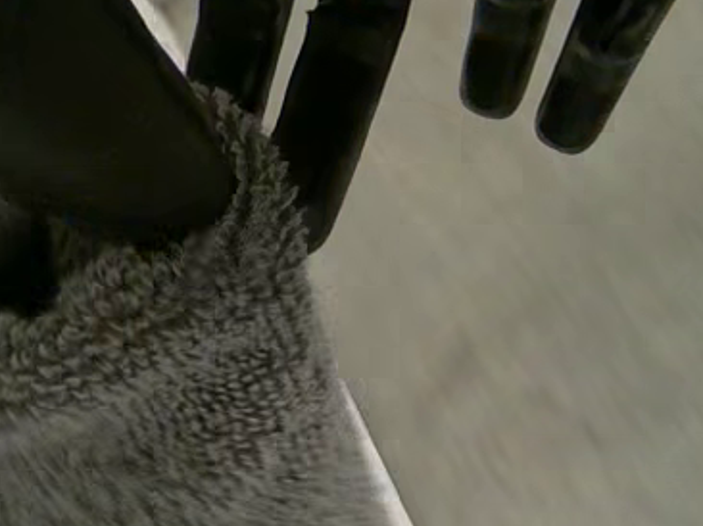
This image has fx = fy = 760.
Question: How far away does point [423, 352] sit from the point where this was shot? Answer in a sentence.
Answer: From where the picture was taken, point [423, 352] is about 25.7 inches away.

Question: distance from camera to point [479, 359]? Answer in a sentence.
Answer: The range from the camera to point [479, 359] is 24.9 inches.

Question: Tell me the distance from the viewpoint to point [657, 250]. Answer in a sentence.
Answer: Point [657, 250] appears at a camera distance of 23.4 inches.

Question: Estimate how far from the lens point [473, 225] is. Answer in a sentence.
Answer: Seen from the camera, point [473, 225] lies at a depth of 26.0 inches.

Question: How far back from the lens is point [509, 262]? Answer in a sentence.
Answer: Point [509, 262] appears at a camera distance of 25.2 inches.

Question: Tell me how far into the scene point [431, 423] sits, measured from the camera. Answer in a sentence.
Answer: Relative to the camera, point [431, 423] sits at a depth of 25.1 inches.

